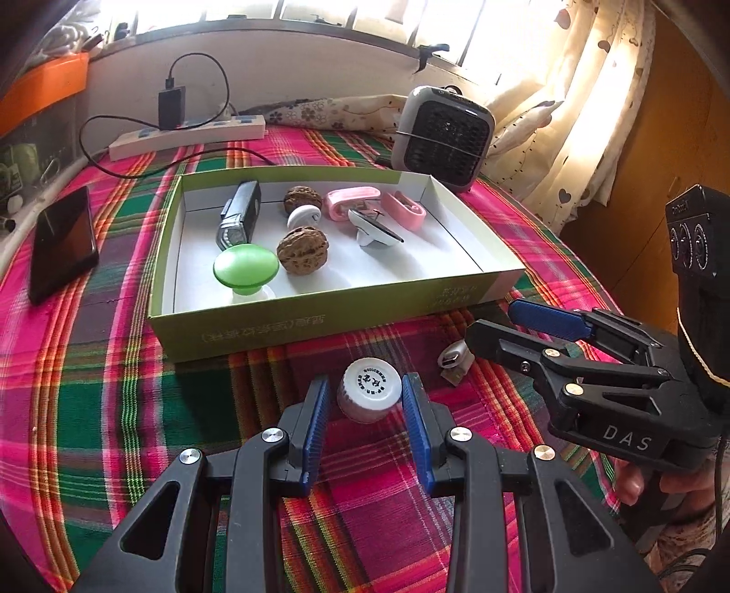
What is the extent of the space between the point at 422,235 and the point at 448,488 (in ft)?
0.709

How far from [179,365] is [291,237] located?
9.4cm

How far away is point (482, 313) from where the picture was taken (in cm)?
19.6

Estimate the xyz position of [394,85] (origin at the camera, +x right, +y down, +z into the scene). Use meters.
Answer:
(0.062, -0.466, 0.445)

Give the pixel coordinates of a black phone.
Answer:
[62,242]

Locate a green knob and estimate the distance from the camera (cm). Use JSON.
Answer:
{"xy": [245, 269], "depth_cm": 12.2}

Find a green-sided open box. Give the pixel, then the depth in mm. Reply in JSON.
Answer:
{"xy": [320, 319], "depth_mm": 135}

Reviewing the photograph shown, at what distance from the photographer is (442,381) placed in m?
0.150

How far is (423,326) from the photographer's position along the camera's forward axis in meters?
0.173

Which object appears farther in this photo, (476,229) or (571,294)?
(571,294)

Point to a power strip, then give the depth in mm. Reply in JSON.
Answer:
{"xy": [187, 137], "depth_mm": 287}

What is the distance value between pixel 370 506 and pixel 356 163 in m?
0.362

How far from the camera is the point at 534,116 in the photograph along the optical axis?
416mm

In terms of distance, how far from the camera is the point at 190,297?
140 mm

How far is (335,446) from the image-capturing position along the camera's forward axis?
11.3 cm

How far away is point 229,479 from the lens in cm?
6.2

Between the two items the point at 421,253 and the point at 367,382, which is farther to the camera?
the point at 421,253

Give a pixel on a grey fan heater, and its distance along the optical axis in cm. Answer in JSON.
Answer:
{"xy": [443, 137], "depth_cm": 28.4}

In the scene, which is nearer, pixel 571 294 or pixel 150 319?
pixel 150 319

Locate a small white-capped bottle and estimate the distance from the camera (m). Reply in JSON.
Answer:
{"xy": [368, 392], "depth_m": 0.115}

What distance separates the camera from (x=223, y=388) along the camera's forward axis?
0.117 metres

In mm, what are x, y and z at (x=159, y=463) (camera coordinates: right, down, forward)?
(-89, 67, 84)

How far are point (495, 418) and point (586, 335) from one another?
0.079 metres
